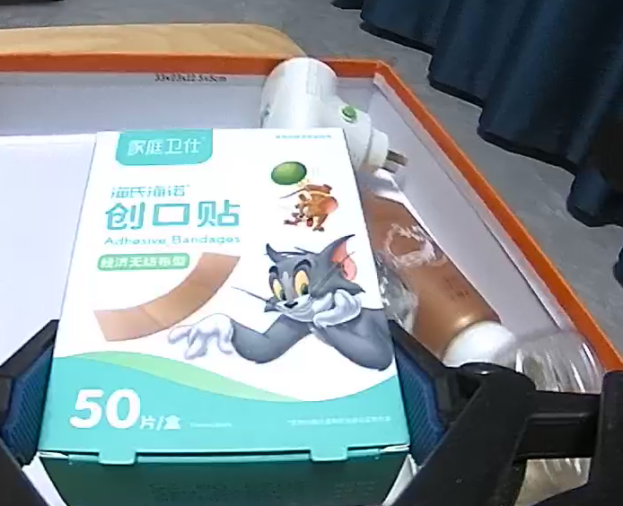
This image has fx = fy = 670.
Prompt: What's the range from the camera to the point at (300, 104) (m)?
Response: 0.334 meters, roughly.

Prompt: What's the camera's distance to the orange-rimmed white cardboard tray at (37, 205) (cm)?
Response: 29.9 centimeters or so.

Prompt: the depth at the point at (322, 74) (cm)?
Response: 34.4 centimeters, roughly.

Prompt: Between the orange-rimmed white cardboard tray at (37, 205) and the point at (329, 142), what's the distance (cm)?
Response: roughly 18.1 centimeters

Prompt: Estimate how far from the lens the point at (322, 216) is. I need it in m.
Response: The camera is 0.158 meters from the point at (322, 216).

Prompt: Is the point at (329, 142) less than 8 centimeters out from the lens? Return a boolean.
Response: False

